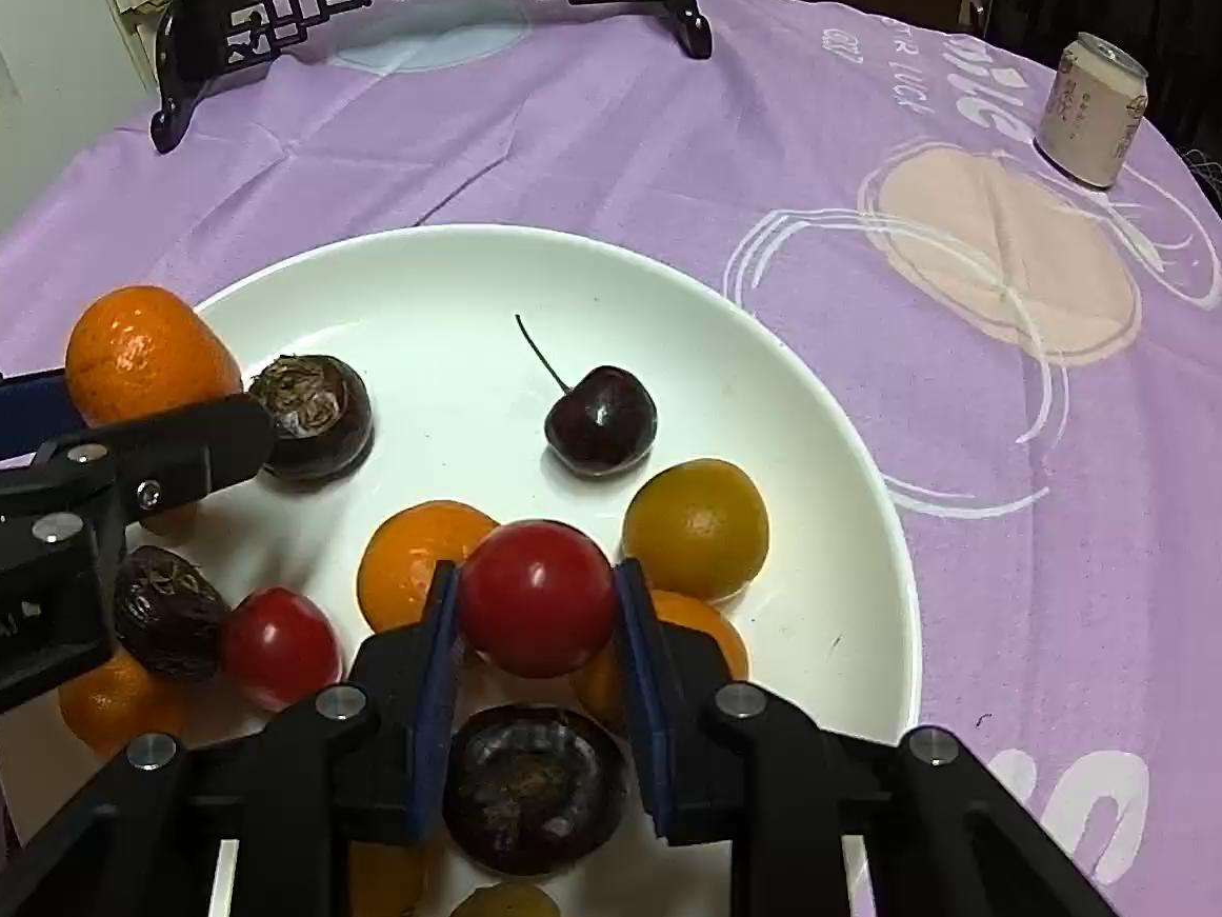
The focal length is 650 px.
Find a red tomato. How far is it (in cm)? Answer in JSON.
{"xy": [536, 596], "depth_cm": 9.9}
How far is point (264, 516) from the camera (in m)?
0.185
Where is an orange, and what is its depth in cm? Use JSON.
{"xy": [146, 354], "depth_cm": 11.1}
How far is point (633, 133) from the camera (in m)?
0.308
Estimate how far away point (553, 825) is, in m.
0.113
